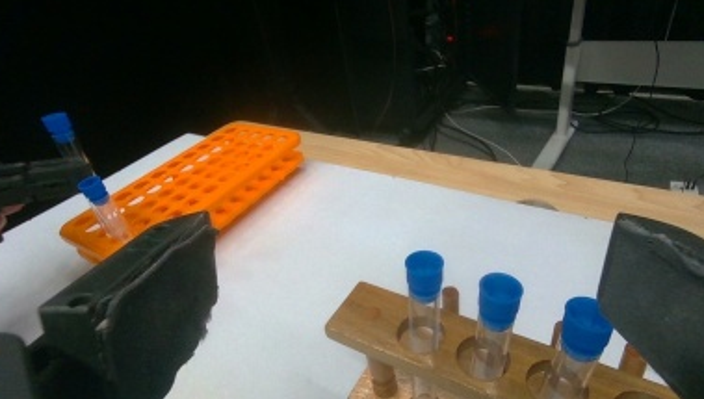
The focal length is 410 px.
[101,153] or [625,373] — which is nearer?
[625,373]

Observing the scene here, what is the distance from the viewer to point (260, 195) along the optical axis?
0.453 metres

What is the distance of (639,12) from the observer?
148.2cm

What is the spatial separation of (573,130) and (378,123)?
803 mm

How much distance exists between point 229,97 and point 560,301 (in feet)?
4.868

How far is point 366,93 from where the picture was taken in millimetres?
1619

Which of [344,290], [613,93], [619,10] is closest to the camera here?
[344,290]

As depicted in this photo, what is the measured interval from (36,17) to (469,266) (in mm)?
1148

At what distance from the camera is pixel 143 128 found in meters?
1.259

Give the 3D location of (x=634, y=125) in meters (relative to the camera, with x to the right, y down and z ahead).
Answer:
(1.169, -0.308, 1.627)

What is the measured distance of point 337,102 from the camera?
5.516 feet

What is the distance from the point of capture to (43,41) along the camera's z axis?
98.5 centimetres

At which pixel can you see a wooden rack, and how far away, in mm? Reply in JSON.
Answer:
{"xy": [454, 357], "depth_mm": 174}

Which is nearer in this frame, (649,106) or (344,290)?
(344,290)

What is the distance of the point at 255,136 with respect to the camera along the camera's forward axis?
0.507m

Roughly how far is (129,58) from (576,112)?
5.801 ft

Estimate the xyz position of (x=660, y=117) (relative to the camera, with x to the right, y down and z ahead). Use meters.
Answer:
(1.286, -0.341, 1.635)

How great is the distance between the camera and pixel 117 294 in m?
0.060
